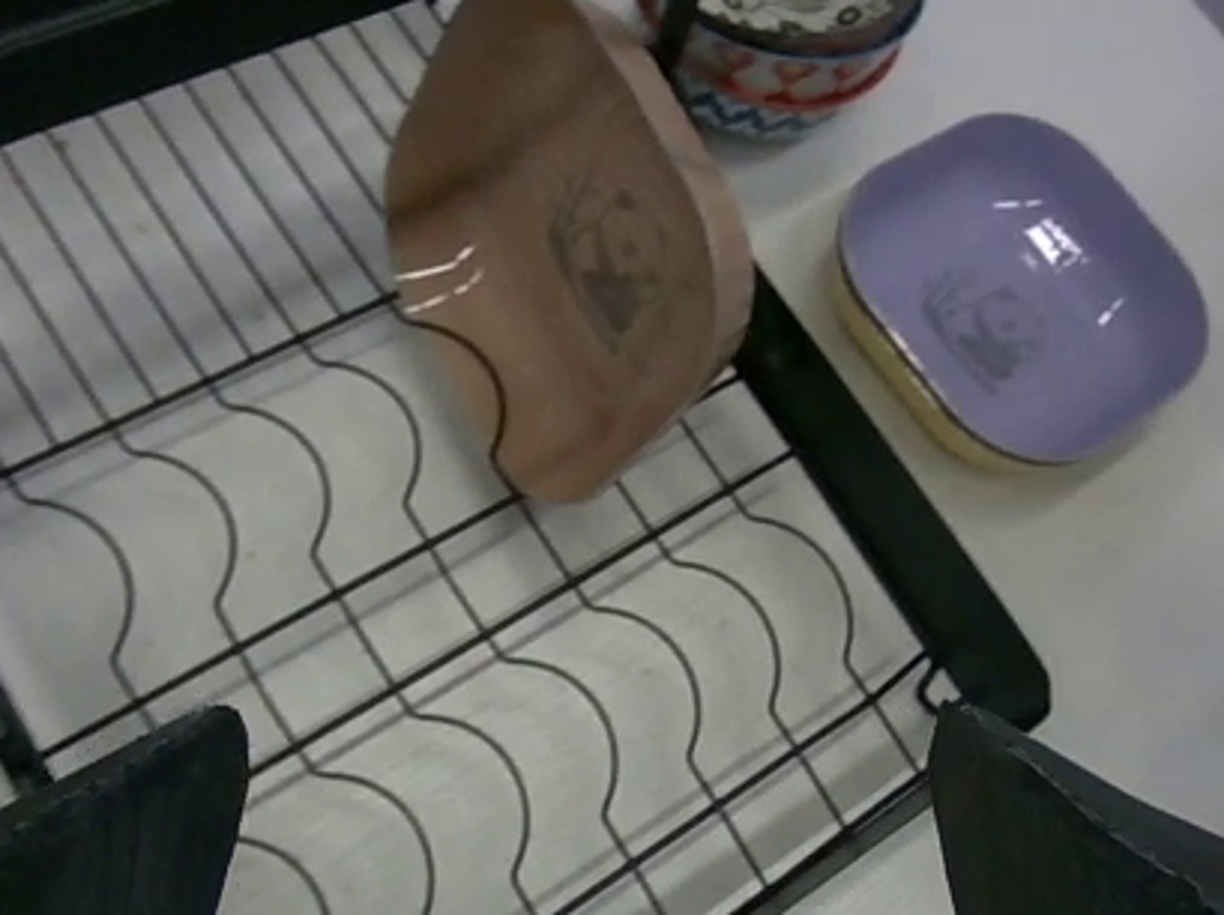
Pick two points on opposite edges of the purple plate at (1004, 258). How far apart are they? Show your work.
Actual size ≈ 14.6 cm
Edge pixels: (916, 147), (1135, 424)
Size in pixels = √((1135 - 916)² + (424 - 147)²) = 353 px
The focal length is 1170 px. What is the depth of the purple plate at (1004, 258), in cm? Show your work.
Distance = focal length × actual size / size in pixels = 1170 × 14.6 / 353 = 48.4 cm
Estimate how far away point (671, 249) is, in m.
0.340
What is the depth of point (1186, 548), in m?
0.494
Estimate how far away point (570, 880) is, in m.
0.390
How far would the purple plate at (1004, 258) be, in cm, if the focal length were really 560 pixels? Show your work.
Distance = focal length × actual size / size in pixels = 560 × 14.6 / 353 = 23.2 cm
